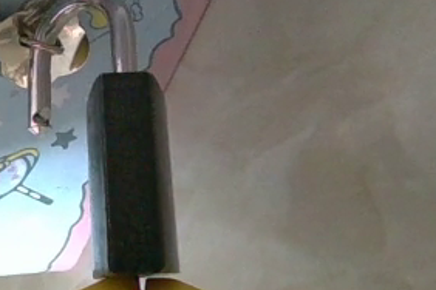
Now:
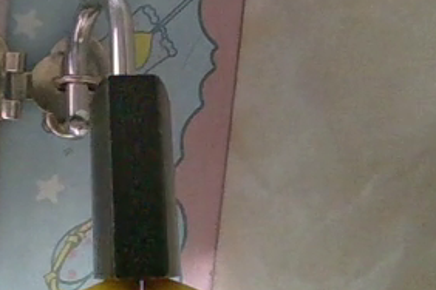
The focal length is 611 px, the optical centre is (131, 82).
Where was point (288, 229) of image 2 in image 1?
[206, 106]
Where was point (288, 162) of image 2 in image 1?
[215, 49]
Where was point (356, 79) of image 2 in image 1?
out of view
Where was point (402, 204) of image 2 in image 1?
[319, 92]
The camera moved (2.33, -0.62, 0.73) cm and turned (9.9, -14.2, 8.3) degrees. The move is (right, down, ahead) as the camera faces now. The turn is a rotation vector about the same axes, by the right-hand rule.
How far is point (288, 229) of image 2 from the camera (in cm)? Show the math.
Same point in image 1: (206, 106)
Lens distortion: small
Without the rotation = (206, 106) rotated by (-9.9, 14.2, -8.3) degrees = (382, 195)
Disparity in x = 382 - 288 = 94 px
Pixels from centre = 382 - 131 = 251 px
Depth = (focal length · move right - pixels from centre · move ahead) / disparity = (611 · 2.33 - 251 · 0.73) / 94 = (1423.63 - 183.23) / 94 = 1240.4 / 94 = 13.2 cm
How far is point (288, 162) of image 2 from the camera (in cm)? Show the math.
Same point in image 1: (215, 49)
Lens distortion: small
Without the rotation = (215, 49) rotated by (-9.9, 14.2, -8.3) degrees = (380, 132)
Disparity in x = 380 - 288 = 92 px
Pixels from centre = 380 - 131 = 249 px
Depth = (focal length · move right - pixels from centre · move ahead) / disparity = (611 · 2.33 - 249 · 0.73) / 92 = (1423.63 - 181.77) / 92 = 1241.86 / 92 = 13.5 cm
